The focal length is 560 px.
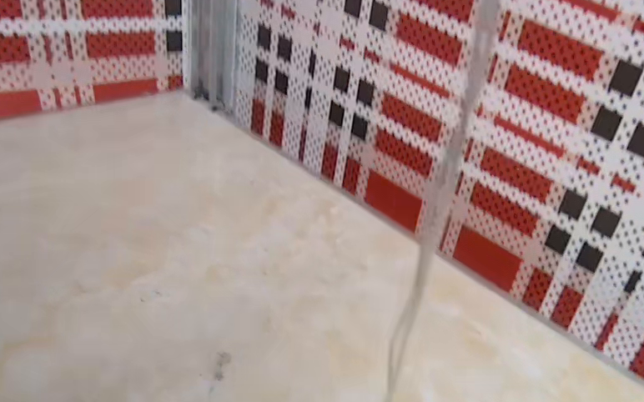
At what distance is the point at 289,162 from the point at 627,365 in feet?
1.148

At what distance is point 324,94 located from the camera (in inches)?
23.70

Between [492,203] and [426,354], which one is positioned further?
[492,203]

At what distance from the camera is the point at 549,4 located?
419 millimetres

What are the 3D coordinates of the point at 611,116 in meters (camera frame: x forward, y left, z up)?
(0.403, -0.220, 0.061)

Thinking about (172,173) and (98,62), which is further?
(98,62)

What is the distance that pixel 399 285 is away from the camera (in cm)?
41.4

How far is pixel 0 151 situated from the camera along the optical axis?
484 mm

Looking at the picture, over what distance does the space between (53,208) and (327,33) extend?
0.939ft

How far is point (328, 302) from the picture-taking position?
0.387m

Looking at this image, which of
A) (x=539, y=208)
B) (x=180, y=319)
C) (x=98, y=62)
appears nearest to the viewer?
(x=180, y=319)

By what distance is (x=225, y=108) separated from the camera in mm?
693

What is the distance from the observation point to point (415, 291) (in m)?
0.399

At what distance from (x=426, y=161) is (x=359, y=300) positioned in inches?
7.45

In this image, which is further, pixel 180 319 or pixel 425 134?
pixel 425 134

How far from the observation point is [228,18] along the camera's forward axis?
25.73 inches

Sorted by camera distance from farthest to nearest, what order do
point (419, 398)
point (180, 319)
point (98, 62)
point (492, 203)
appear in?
1. point (98, 62)
2. point (492, 203)
3. point (180, 319)
4. point (419, 398)

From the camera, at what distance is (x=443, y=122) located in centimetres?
51.1

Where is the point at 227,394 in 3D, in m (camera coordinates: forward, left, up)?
(0.313, 0.049, -0.100)

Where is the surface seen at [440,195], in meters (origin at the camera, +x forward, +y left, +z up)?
(0.533, -0.116, 0.004)

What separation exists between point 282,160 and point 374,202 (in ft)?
0.359

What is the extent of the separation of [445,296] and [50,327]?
0.823 ft

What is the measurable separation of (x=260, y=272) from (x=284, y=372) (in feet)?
0.294
